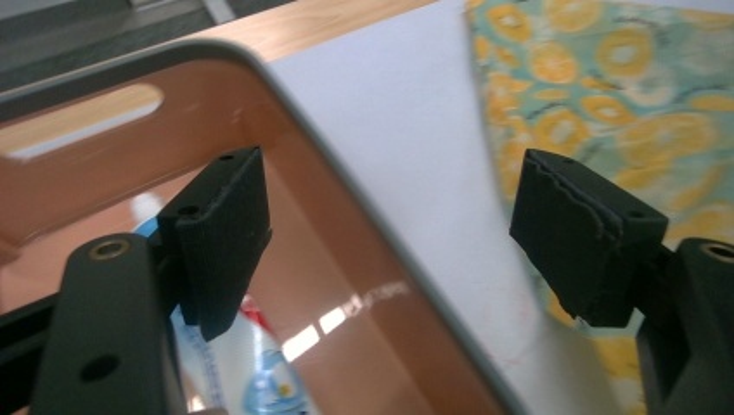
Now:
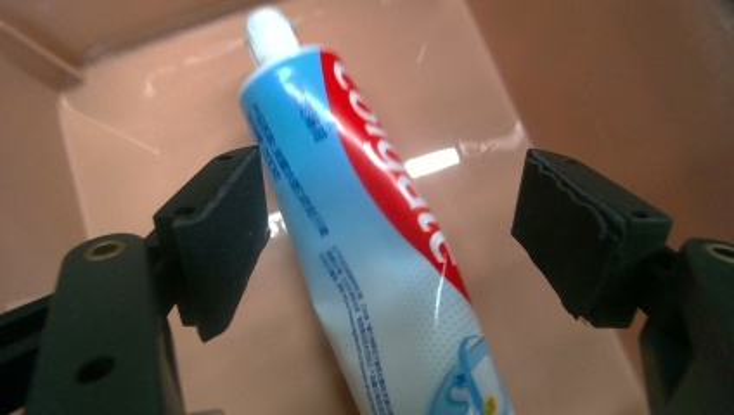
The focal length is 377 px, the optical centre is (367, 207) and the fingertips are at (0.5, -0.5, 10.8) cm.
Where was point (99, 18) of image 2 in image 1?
[37, 215]
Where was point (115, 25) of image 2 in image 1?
[47, 217]
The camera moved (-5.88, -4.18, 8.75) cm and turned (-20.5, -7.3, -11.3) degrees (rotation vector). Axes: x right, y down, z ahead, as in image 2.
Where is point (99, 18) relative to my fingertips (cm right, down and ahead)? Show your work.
In image 1: (37, 215)
Lens distortion: small
With the camera's turn undone = (37, 215) rotated by (20.5, 7.3, 11.3) degrees = (108, 20)
Disparity in x = 108 - 99 = 9 px, too small to triangulate
Estimated depth ≈ 14.2 cm
Right of the camera = (x - centre x) * depth / focal length = (99 - 367) * 14.2 / 377 = -10.1 cm
Down from the camera = (y - centre y) * depth / focal length = (18 - 207) * 14.2 / 377 = -7.1 cm
From the fingertips = (right, down, depth) - fingertips = (-10.1, -7.1, 14.2) - (0.5, -0.5, 10.8) = (-10.6, -6.6, 3.4) cm
Would the fingertips close on that exact spot? no
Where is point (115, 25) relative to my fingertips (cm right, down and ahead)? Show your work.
In image 1: (47, 217)
Lens distortion: small
With the camera's turn undone = (47, 217) rotated by (20.5, 7.3, 11.3) degrees = (117, 24)
Disparity in x = 117 - 115 = 2 px, too small to triangulate
Estimated depth ≈ 14.6 cm
Right of the camera ≈ -9.9 cm
Down from the camera ≈ -7.2 cm
From the fingertips = (right, down, depth) - fingertips = (-9.9, -7.2, 14.6) - (0.5, -0.5, 10.8) = (-10.4, -6.7, 3.8) cm
Would the fingertips close on that exact spot? no
